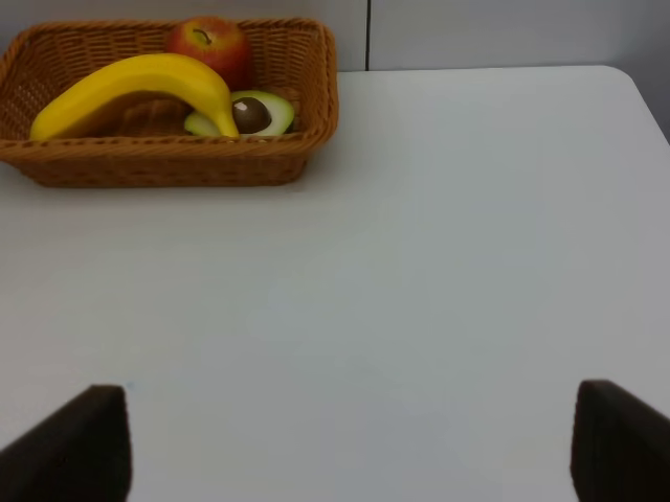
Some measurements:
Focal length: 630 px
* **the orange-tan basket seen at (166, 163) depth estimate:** 47.7 cm.
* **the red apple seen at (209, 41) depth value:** 53.7 cm.
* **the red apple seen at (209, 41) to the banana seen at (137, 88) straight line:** 8.1 cm.
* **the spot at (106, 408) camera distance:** 10.7 cm.
